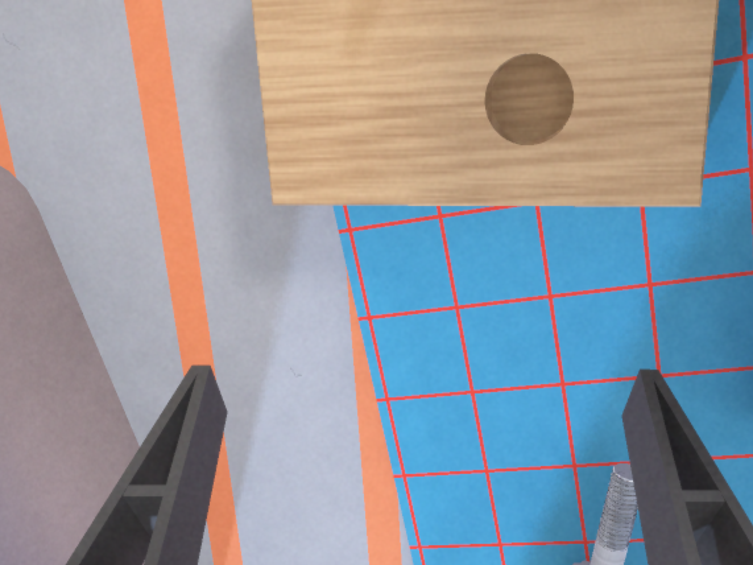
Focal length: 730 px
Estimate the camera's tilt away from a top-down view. 23 degrees.
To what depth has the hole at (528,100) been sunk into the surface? 0.9 centimetres.
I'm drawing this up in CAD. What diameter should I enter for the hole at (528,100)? 1.6 centimetres.
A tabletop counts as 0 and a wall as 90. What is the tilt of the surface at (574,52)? 0 degrees.
